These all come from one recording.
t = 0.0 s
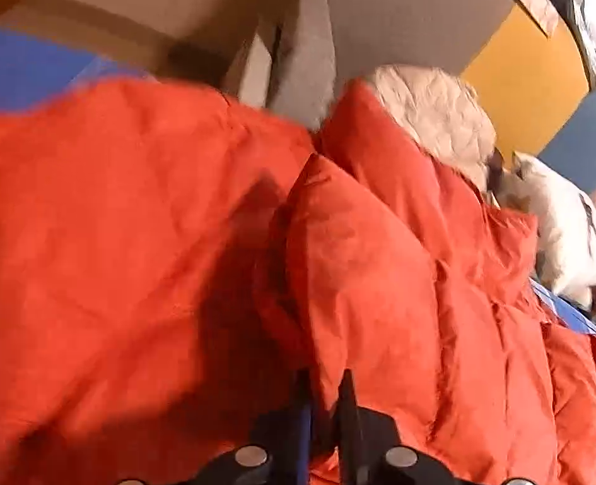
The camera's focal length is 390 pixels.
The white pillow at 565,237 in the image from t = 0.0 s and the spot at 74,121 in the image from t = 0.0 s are 0.968 metres apart.
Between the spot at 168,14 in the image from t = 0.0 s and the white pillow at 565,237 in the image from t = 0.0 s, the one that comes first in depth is the white pillow at 565,237 in the image from t = 0.0 s.
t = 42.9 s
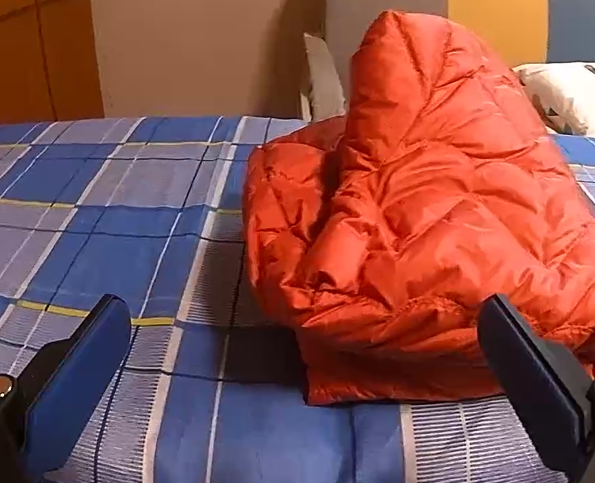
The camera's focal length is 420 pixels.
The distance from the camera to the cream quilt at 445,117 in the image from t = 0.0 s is 0.749 metres.
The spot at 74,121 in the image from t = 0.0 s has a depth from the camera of 0.149 metres.
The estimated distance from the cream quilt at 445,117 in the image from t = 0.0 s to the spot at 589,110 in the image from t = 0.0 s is 0.664 metres.
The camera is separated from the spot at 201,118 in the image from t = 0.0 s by 0.193 metres.
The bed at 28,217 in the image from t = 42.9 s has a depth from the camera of 0.462 metres.
